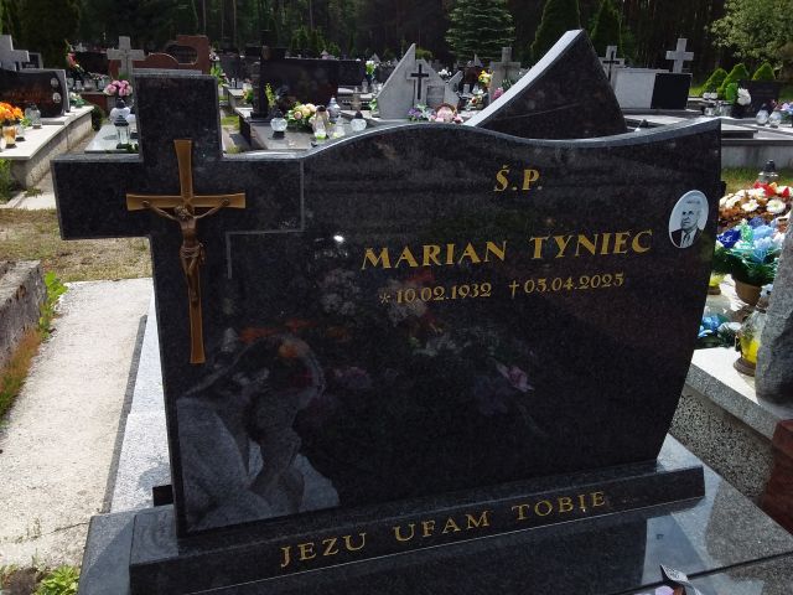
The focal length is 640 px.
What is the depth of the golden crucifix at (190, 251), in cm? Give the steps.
Edges: (175, 140), (203, 363)
Real span ≈ 34.8 cm
Span in pixels = √((203 - 175)² + (363 - 140)²) = 225 px
Depth = focal length · real span / span in pixels = 640 · 34.8 / 225 = 99.0 cm
